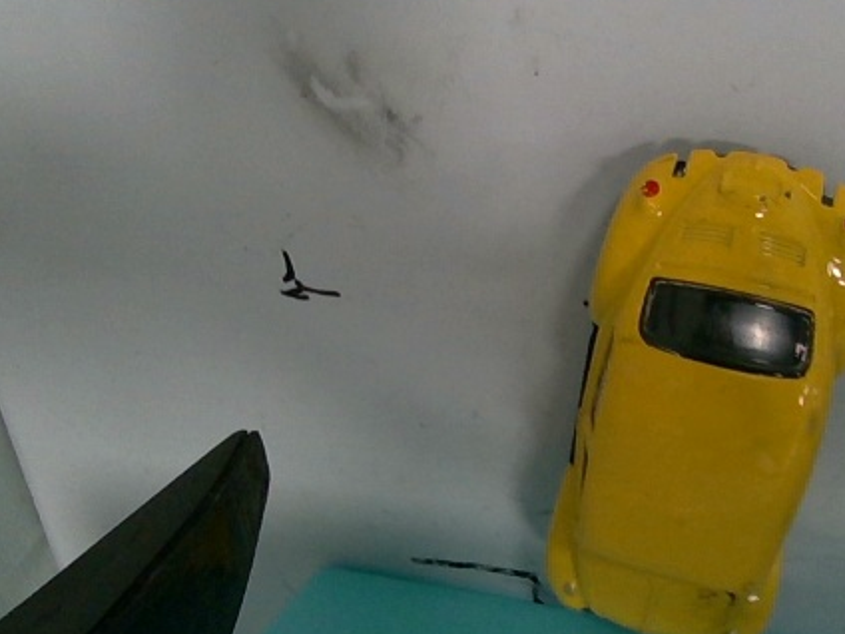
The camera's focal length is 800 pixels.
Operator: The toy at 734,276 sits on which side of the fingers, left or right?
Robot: Right.
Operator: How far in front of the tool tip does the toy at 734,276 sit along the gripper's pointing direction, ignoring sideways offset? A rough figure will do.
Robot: ~1 inch.
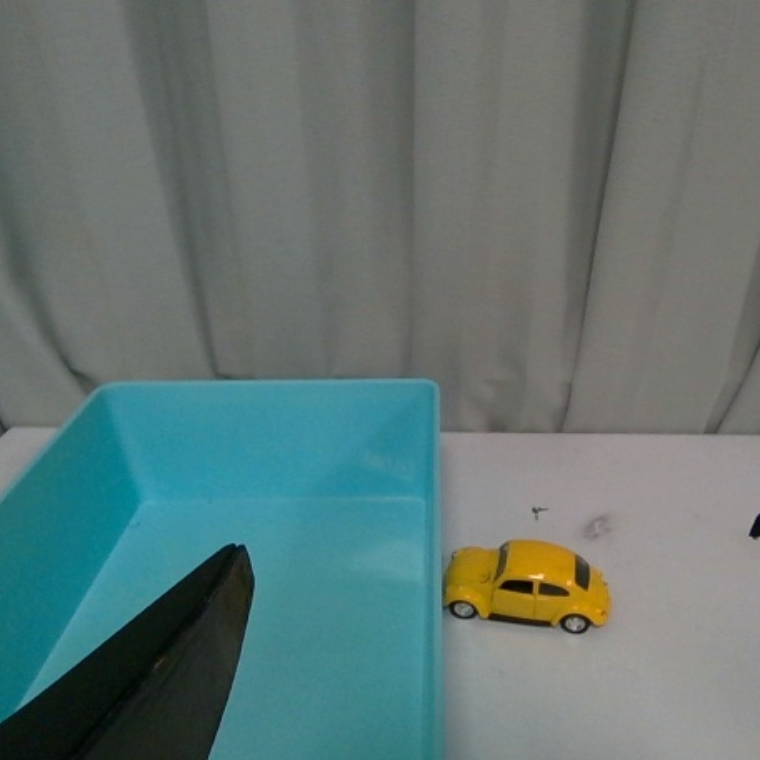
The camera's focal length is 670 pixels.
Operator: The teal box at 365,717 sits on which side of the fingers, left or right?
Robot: Left.
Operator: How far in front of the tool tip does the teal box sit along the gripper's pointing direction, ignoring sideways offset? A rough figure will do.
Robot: ~6 inches.
